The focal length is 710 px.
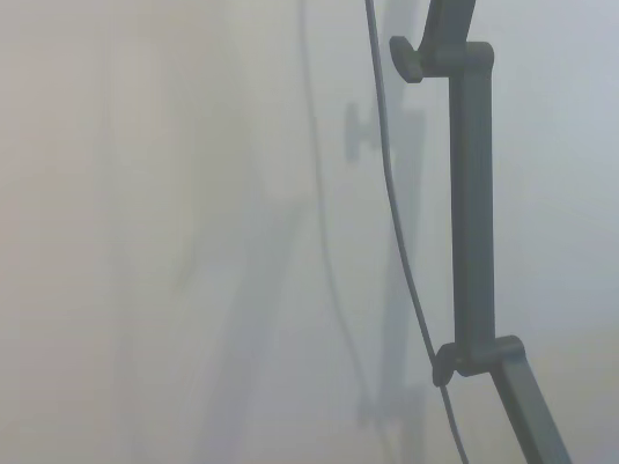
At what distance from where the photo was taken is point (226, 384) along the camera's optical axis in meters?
0.615

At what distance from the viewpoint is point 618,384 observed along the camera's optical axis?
814 millimetres

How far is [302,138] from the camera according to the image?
0.573 metres

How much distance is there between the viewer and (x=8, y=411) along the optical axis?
546 millimetres

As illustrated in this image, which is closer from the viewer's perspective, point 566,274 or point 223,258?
point 223,258

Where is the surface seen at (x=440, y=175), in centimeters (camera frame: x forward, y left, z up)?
(63.5, -11.6, 5.1)

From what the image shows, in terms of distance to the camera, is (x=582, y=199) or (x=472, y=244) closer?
(x=472, y=244)

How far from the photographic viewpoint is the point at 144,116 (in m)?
0.522

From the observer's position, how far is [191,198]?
55.2 centimetres

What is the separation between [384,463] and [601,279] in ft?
0.980

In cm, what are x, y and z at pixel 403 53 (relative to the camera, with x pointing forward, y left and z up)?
(48.5, -6.3, 12.1)

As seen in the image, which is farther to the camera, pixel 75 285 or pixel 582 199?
pixel 582 199

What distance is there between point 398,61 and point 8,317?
1.098 feet

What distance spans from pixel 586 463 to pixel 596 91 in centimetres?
43.8

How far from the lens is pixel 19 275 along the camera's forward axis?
20.48 inches

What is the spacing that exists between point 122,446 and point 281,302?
0.178 meters

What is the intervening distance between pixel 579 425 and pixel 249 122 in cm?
53.4

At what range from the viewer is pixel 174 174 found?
54.2 cm

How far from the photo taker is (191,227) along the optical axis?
0.559 metres

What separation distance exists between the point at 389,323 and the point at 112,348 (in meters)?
0.251

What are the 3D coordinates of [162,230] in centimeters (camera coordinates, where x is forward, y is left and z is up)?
(55.2, 11.4, 0.1)
